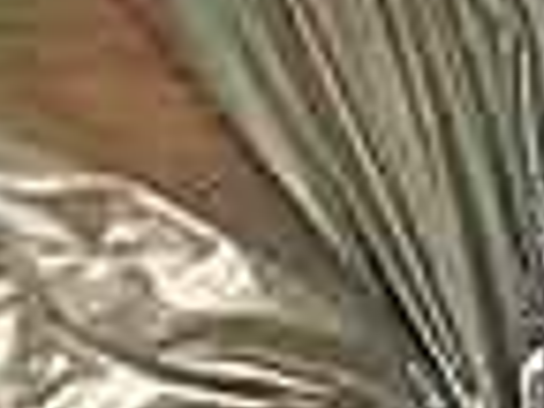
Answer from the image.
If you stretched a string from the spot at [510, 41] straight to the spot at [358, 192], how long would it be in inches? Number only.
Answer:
2.0
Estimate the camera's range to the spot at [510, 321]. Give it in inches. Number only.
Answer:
5.3
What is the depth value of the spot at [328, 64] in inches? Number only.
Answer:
5.5
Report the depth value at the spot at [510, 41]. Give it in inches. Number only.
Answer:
5.8
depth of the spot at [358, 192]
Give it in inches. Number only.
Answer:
5.3
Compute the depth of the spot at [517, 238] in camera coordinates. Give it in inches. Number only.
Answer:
5.6
